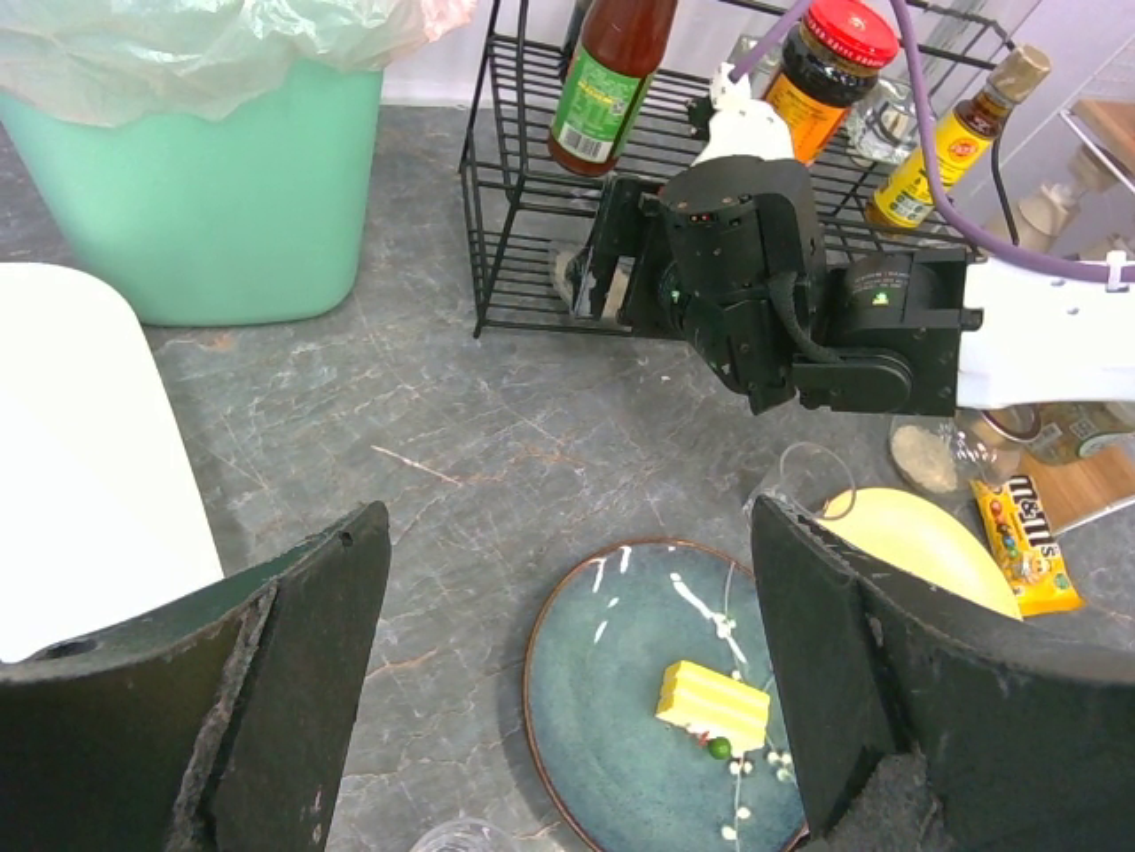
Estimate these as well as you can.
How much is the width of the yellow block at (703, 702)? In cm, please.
3.8 cm.

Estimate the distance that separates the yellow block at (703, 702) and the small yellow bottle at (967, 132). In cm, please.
43.2 cm.

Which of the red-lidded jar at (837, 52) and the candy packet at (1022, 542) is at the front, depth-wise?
The red-lidded jar.

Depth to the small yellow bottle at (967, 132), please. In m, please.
0.487 m.

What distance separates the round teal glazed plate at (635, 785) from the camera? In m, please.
0.424 m.

